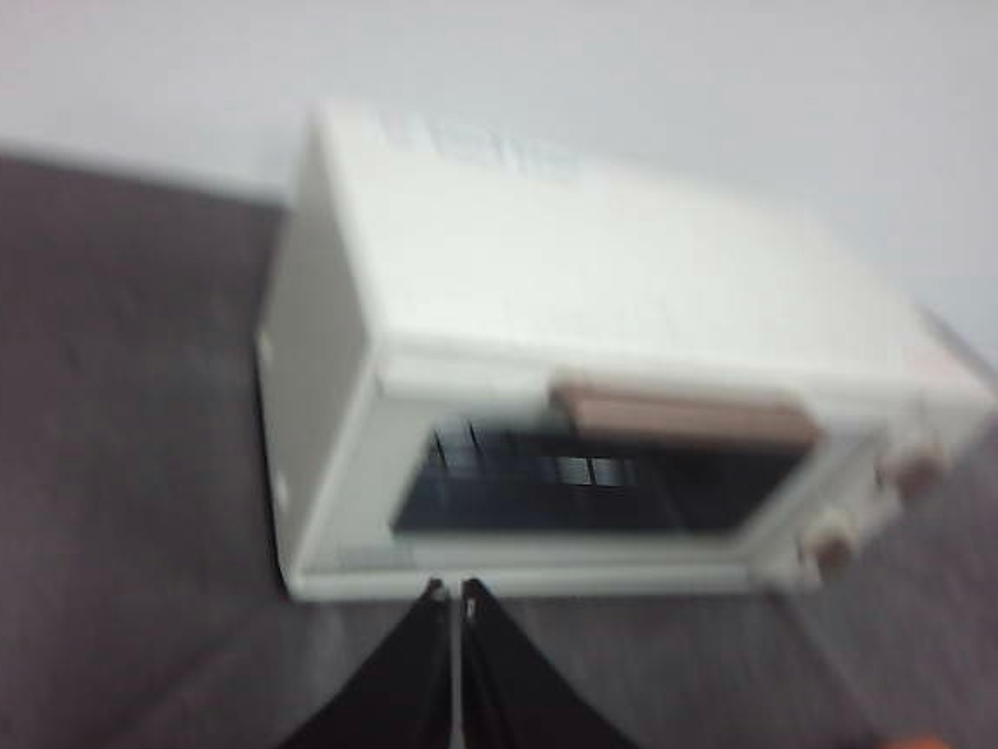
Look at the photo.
Give your best guess for how wide the beige handle is. Roughly is fine.
2 centimeters

